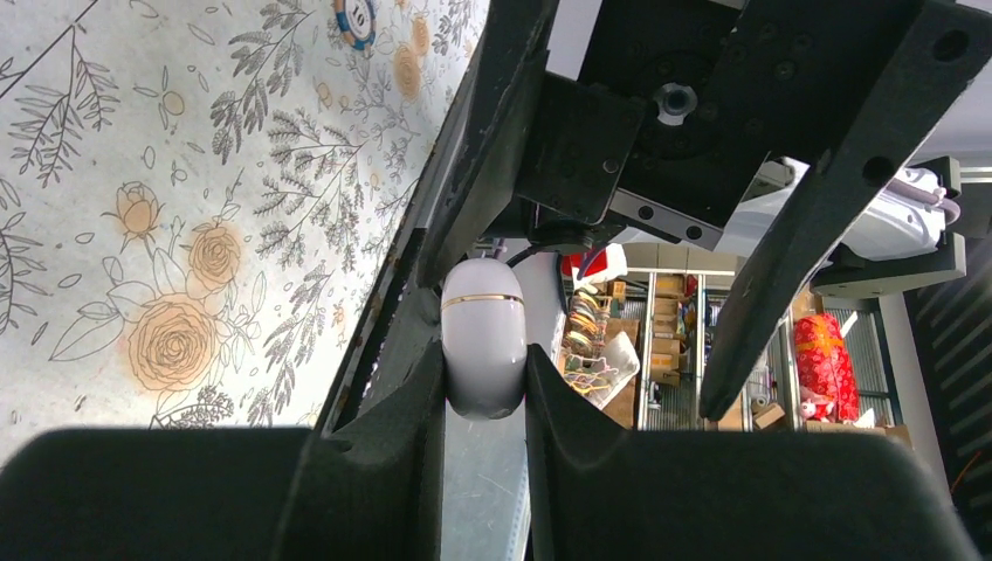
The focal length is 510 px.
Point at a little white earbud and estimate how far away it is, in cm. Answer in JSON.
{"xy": [483, 326], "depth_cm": 12.6}
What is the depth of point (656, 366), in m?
4.079
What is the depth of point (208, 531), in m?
0.030
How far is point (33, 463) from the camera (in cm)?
3.3
